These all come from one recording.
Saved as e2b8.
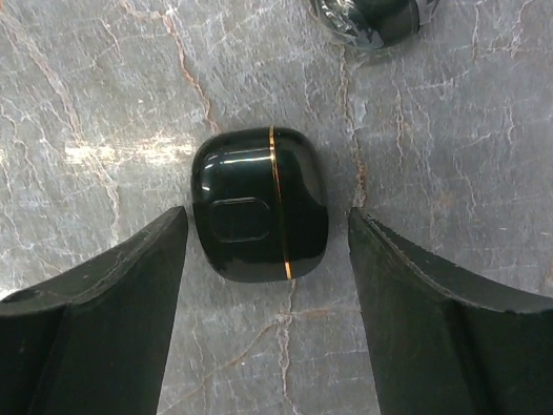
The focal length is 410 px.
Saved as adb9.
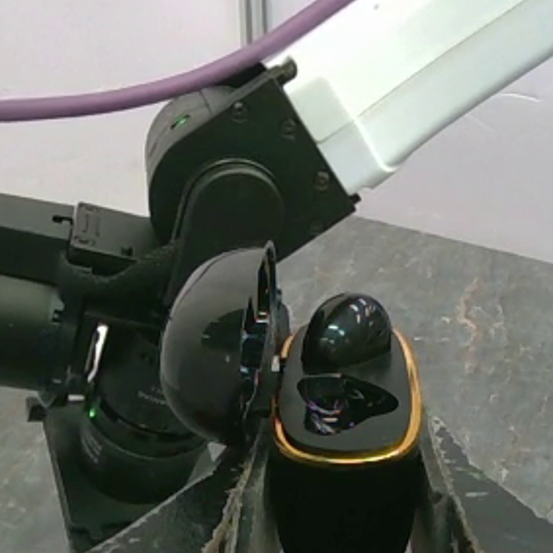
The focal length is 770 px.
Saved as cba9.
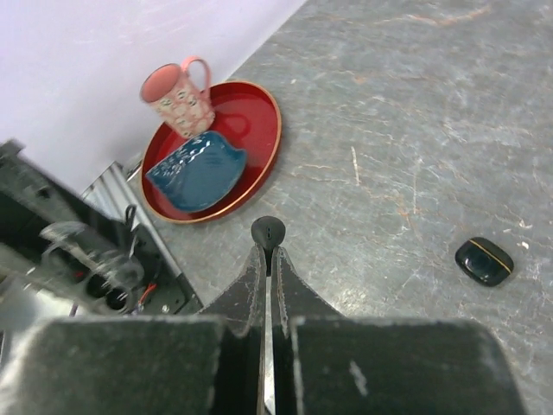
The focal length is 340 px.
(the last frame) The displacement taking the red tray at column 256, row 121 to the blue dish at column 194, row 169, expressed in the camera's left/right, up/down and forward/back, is 11.4 cm left, 8.8 cm down and 0.2 cm back.
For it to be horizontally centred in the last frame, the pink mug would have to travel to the right.
